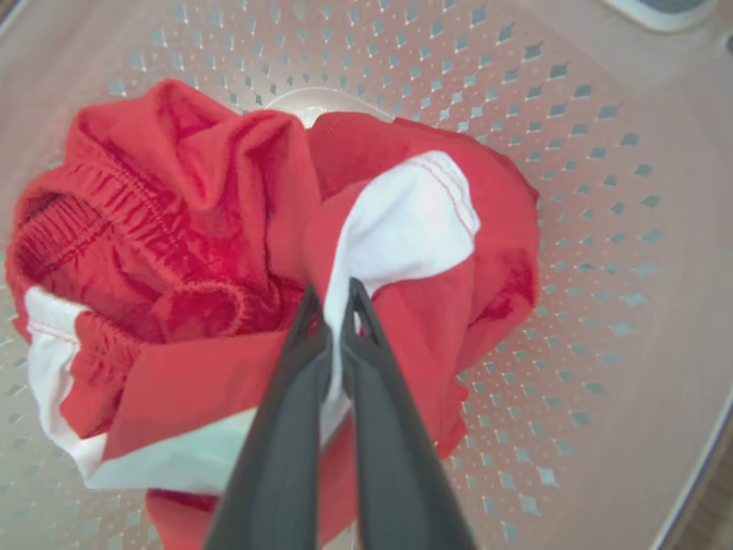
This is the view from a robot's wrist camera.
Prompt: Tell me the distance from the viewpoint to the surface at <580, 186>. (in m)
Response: 0.177 m

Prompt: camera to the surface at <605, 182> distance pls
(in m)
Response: 0.165 m

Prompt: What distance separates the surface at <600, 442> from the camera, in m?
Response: 0.127 m

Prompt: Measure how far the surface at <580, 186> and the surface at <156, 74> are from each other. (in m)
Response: 0.196 m

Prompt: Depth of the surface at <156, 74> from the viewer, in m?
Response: 0.146 m

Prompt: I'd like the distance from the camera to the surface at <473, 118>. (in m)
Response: 0.202 m

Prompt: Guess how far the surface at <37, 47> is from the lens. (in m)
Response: 0.102 m

